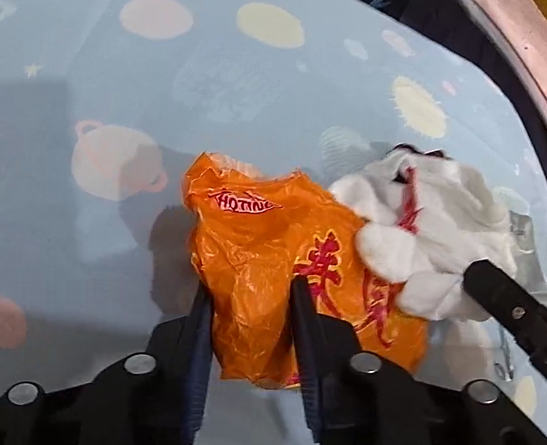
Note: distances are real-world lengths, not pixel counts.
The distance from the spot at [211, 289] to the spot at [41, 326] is 7.2cm.
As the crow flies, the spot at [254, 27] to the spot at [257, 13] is 2.0cm.
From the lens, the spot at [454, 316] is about 16.6cm away.
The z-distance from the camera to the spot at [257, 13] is 25.7cm.
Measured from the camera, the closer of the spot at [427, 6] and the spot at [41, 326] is the spot at [41, 326].
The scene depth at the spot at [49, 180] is 14.9cm.
